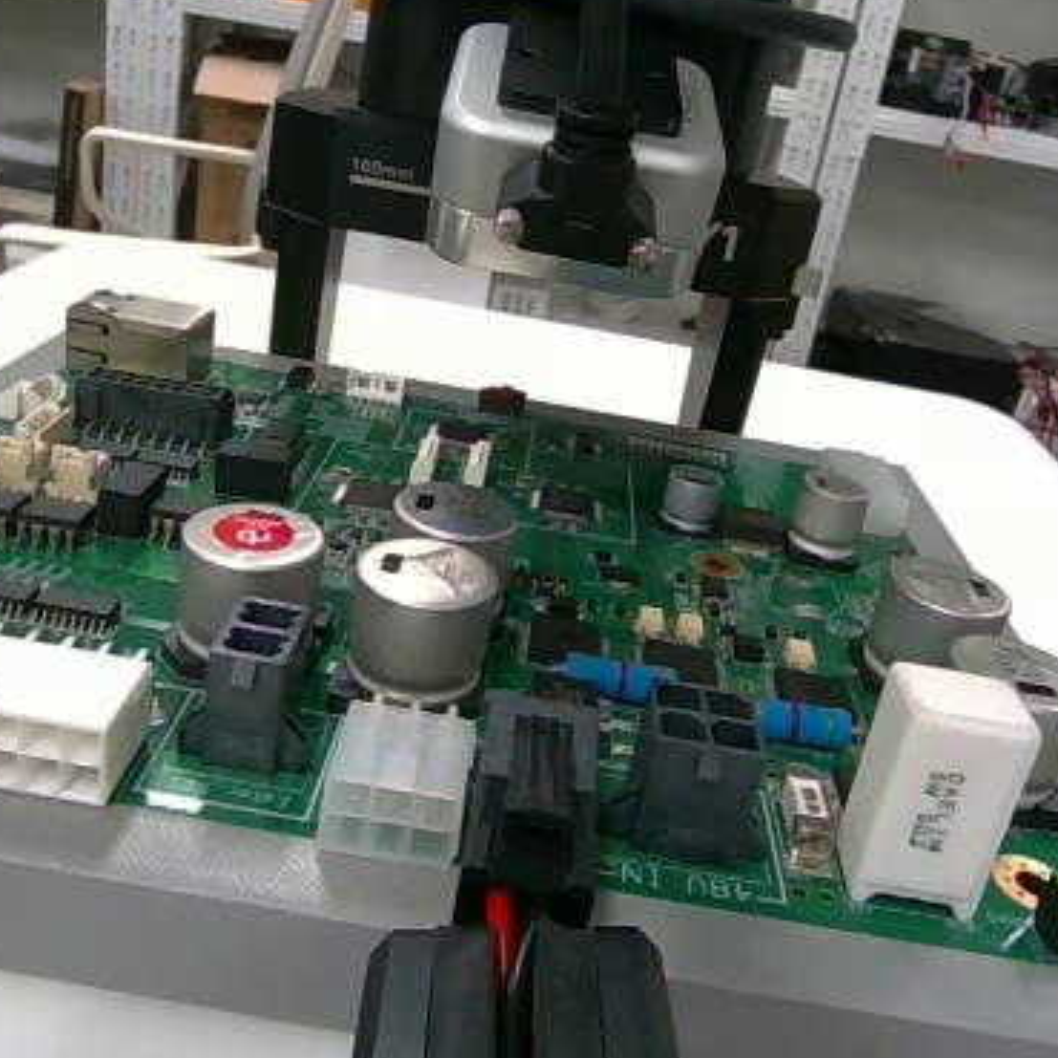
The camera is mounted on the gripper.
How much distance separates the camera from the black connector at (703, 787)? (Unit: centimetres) Approximately 11.9 centimetres.
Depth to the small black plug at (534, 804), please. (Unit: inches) Approximately 4.5 inches.
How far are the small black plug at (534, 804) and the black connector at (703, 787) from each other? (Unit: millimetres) Approximately 19 millimetres.
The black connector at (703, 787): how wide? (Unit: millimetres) Approximately 14 millimetres.
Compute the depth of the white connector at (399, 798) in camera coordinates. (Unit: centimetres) Approximately 11.3 centimetres.
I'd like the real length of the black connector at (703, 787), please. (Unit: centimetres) Approximately 1.9 centimetres.
